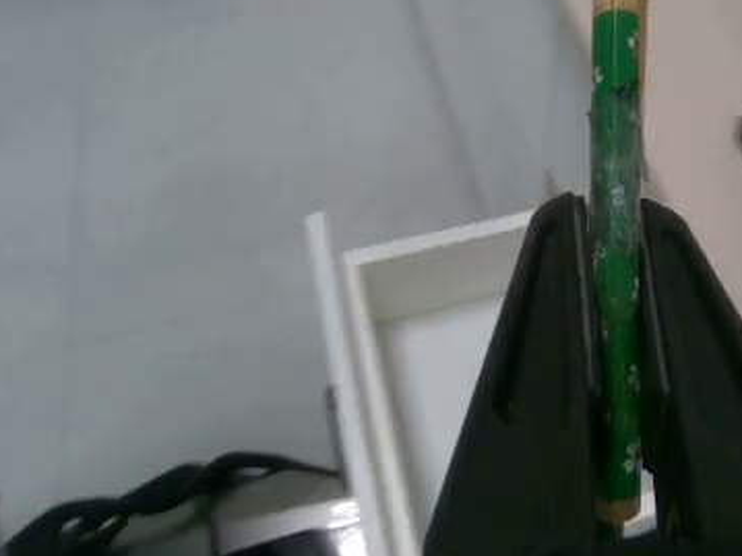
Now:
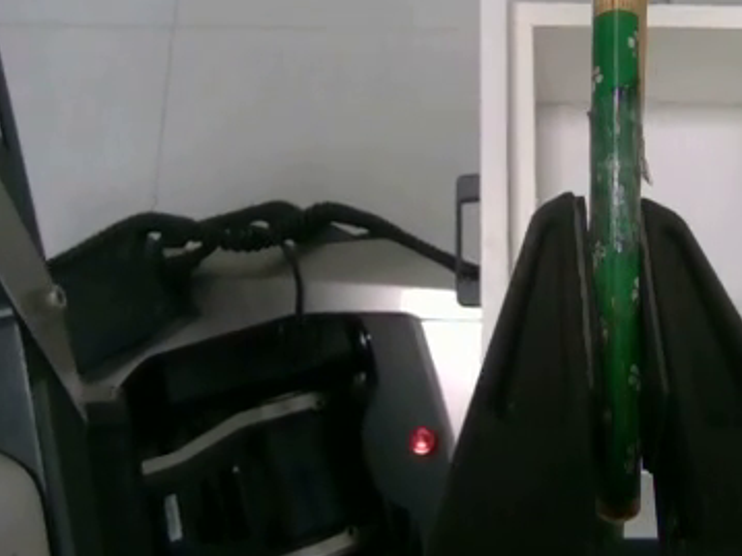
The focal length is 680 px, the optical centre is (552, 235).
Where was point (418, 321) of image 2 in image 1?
[325, 533]
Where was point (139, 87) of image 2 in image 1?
[38, 405]
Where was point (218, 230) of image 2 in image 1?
[134, 501]
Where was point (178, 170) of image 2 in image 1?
[83, 471]
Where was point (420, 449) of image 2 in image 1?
out of view
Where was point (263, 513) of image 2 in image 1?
out of view
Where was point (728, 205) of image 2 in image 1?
hidden
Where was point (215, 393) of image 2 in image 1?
out of view
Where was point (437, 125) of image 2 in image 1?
[321, 367]
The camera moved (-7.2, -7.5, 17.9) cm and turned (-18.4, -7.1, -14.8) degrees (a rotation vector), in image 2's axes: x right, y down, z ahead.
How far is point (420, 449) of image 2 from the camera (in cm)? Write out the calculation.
Same point in image 1: out of view, so can't triangulate
Depth by eye ≈ 70.1 cm
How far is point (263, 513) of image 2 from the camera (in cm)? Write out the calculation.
Same point in image 1: out of view, so can't triangulate
Depth by eye ≈ 71.2 cm
